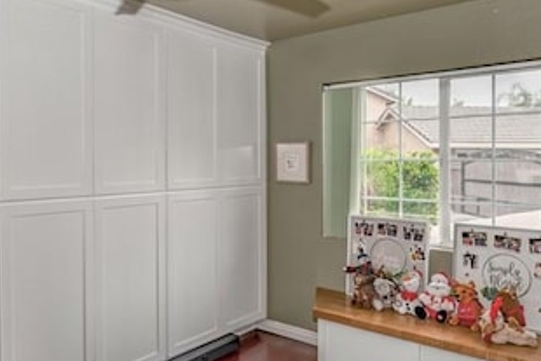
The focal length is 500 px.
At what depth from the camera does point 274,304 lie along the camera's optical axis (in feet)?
13.6

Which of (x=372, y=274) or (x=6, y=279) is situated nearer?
(x=6, y=279)

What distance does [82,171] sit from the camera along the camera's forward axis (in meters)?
2.78

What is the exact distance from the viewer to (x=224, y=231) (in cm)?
380

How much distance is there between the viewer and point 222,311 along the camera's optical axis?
377 centimetres

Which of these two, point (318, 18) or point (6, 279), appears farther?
point (318, 18)

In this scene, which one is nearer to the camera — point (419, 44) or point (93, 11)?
point (93, 11)

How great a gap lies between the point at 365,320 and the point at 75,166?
192 centimetres

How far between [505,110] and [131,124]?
7.49ft

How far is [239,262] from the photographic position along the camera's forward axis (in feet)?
13.0

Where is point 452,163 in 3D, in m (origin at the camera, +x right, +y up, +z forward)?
(1.20, 0.11, 3.35)

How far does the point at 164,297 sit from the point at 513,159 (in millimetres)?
2366

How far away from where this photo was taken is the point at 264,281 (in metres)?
4.17

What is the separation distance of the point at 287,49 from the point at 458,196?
176cm

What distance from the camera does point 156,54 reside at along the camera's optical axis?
3.23 metres

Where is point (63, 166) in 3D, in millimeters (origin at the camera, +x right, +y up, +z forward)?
(-1110, 70, 2681)

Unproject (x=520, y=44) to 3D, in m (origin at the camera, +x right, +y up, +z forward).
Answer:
(1.45, 0.79, 3.00)

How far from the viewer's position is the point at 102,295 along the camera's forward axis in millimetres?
2885

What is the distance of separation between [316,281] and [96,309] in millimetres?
1724

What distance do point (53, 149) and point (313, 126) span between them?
1987 mm

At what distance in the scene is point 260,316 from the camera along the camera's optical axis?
414 cm

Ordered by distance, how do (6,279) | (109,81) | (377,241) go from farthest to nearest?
(377,241) > (109,81) > (6,279)

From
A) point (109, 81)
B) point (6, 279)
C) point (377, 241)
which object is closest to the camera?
point (6, 279)
